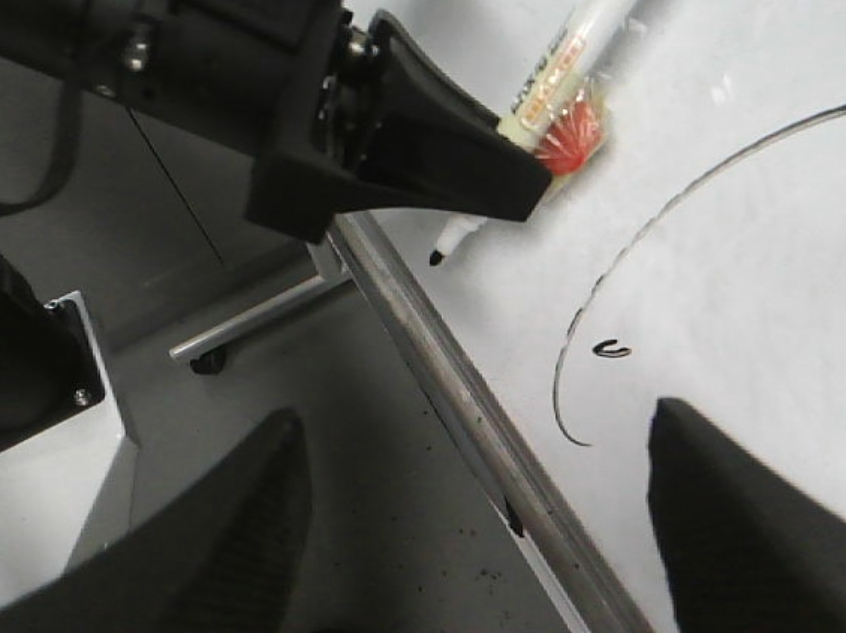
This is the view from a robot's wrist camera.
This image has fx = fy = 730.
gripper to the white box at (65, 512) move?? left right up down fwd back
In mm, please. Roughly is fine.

219 millimetres left, 194 millimetres down and 226 millimetres forward

